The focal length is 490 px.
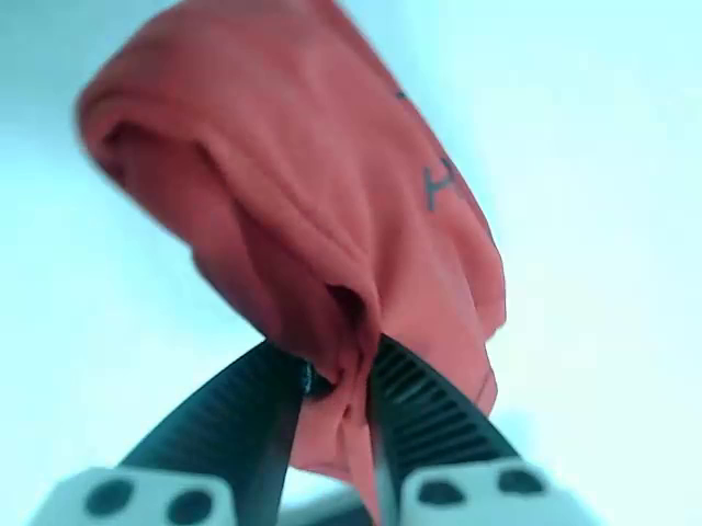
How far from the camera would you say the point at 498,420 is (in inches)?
10.70

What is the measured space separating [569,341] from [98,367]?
231 millimetres

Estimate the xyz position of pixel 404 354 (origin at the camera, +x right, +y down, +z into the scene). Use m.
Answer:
(0.010, 0.022, 0.119)

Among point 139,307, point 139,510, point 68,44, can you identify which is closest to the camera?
point 139,510

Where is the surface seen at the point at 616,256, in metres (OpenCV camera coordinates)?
(0.131, -0.003, 0.255)

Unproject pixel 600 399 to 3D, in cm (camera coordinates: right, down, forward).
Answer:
(13.6, 7.8, 28.3)

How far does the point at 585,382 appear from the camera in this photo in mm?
276

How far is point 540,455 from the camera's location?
0.29 meters

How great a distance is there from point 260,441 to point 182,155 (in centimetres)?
6.5

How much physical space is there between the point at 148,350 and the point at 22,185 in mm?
82

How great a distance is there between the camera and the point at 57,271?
0.653 feet

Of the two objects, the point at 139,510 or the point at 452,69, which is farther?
the point at 452,69

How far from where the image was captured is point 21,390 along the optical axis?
211 millimetres

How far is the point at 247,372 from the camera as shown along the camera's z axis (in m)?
0.11

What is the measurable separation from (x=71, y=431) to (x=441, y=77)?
0.22 metres

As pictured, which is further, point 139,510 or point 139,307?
point 139,307

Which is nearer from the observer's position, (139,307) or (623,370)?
(139,307)

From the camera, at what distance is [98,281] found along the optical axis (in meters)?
0.20

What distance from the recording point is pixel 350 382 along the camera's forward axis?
0.12 metres

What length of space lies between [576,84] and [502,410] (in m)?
0.17

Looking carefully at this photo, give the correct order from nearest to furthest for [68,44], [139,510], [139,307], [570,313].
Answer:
1. [139,510]
2. [68,44]
3. [139,307]
4. [570,313]

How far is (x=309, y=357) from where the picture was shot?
0.396 ft

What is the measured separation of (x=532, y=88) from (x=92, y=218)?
19.1 centimetres
